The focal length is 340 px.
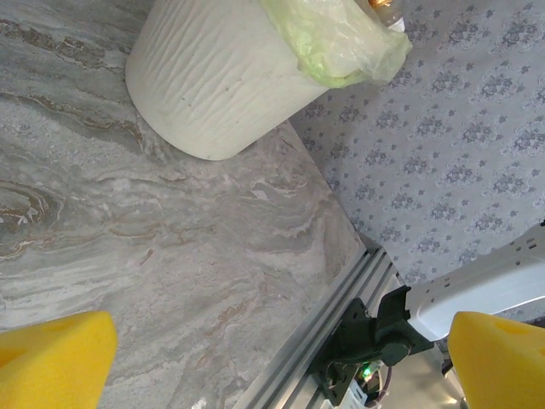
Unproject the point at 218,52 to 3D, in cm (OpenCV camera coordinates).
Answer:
(-6.4, -16.8, 36.5)

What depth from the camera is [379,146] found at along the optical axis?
74.7cm

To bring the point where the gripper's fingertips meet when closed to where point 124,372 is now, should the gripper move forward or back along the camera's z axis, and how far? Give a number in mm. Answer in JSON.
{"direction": "forward", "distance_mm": 220}

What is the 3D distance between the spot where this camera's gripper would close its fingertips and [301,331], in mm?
438

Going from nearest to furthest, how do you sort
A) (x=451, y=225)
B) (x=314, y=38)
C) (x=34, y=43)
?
1. (x=314, y=38)
2. (x=34, y=43)
3. (x=451, y=225)

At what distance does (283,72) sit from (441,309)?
342 mm

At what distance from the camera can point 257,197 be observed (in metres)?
0.560

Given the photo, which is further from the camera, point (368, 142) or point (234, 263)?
point (368, 142)

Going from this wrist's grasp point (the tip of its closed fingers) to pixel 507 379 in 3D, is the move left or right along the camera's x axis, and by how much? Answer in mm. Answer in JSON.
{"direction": "right", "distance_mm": 48}

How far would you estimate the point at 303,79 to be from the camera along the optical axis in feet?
1.211

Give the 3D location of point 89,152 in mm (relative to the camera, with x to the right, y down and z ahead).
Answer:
(-216, -60, 384)

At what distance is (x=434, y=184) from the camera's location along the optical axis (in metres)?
0.709

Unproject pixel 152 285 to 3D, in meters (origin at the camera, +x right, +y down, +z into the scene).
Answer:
(-0.138, 0.088, 0.368)

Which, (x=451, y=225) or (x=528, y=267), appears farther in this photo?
(x=451, y=225)

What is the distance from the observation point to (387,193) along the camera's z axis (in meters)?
0.769

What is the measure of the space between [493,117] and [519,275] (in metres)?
0.387

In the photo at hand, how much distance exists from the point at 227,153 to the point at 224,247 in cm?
14.8

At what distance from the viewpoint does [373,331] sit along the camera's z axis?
0.488 meters

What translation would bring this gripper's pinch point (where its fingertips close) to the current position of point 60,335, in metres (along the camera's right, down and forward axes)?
(-0.050, -0.006, -0.019)

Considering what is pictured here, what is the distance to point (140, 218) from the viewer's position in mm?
393

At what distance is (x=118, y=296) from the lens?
1.111ft

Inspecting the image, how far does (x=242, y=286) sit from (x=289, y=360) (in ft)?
0.401

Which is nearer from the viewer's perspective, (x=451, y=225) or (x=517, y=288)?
(x=517, y=288)

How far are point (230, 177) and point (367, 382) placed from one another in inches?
16.14

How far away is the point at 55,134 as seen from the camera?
0.365m

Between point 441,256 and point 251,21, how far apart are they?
0.647 m

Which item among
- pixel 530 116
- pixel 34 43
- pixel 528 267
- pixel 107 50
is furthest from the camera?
pixel 530 116
